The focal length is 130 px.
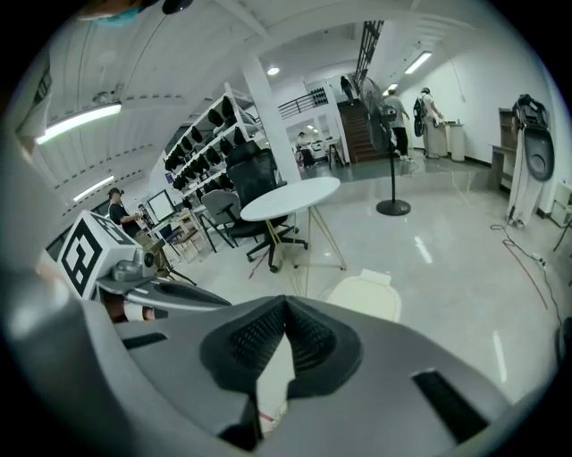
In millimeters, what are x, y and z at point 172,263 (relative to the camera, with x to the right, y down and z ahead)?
(-2231, 653, 2056)

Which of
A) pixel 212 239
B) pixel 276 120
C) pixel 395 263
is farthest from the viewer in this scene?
pixel 212 239

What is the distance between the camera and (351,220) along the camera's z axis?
1.481 meters

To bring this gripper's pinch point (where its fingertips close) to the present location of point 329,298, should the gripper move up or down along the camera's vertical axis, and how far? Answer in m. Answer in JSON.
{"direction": "down", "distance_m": 0.166}

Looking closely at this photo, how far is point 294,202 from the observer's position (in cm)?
48.3

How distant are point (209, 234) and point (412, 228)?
3378 millimetres

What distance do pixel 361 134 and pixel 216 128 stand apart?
4158 mm

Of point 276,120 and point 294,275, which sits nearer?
point 294,275

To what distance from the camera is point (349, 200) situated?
6.299ft

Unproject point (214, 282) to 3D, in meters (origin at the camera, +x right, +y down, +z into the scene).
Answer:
(-0.795, 0.562, 1.268)

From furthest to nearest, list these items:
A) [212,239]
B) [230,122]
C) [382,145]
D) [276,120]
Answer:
[212,239] > [276,120] > [230,122] > [382,145]

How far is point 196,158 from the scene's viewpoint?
163.7cm

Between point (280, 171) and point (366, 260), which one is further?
point (280, 171)

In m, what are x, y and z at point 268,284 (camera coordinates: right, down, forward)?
(-0.177, 0.451, 1.058)

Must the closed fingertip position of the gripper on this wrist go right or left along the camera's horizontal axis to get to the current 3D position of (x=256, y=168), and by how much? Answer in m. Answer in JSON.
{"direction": "left", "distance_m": 0.320}

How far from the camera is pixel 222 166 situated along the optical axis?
1829 millimetres

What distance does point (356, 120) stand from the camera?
151.87 inches

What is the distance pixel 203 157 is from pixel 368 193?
7.999ft

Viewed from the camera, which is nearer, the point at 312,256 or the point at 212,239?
the point at 312,256

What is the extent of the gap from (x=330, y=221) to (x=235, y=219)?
107.0 cm

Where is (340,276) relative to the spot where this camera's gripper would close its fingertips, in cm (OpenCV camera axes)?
(36.4, 28.2, 80.0)

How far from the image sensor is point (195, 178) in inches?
75.16

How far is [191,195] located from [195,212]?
1.194 ft

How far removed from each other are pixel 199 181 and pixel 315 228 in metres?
2.113

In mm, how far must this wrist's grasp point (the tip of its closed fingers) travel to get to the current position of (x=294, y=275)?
1007

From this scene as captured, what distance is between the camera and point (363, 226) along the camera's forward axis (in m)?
1.313

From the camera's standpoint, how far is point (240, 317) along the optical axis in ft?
0.249
